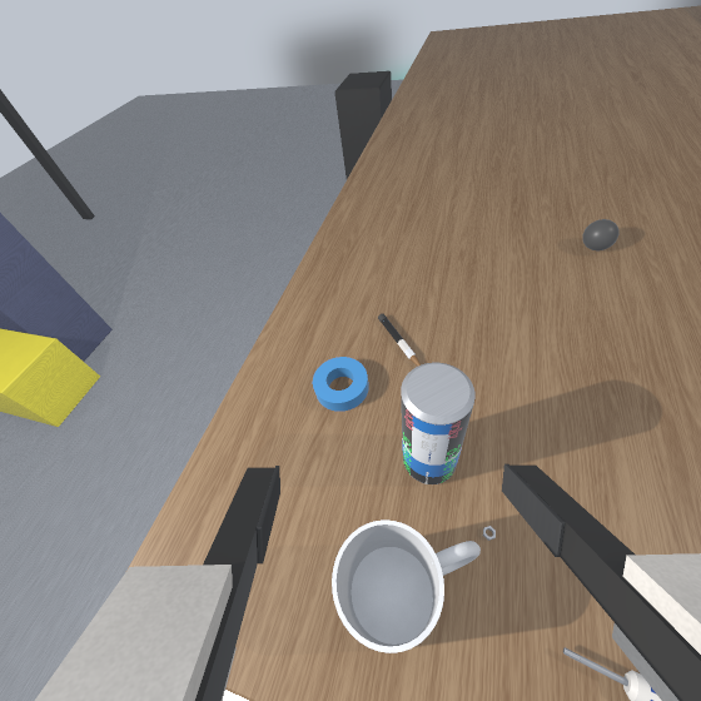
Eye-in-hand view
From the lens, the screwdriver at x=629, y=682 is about 241 mm away.
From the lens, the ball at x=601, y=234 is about 495 mm away.
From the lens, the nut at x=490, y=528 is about 315 mm away.
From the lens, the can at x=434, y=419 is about 247 mm away.
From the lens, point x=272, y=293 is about 1934 mm away.
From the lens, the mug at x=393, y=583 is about 299 mm away.
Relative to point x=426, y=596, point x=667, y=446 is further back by 52 mm.
